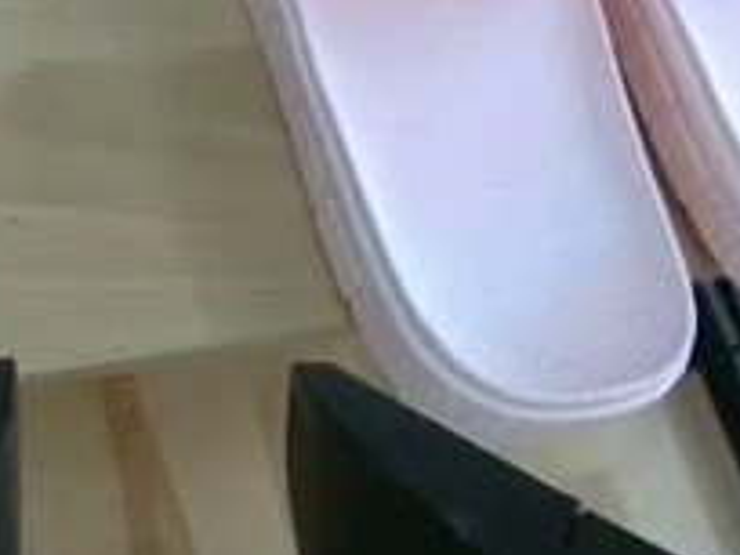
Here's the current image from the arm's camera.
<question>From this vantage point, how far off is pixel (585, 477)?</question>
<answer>47.6 cm</answer>
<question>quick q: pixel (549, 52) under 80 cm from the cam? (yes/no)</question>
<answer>yes</answer>
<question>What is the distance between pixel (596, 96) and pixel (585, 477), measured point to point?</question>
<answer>20.1 cm</answer>
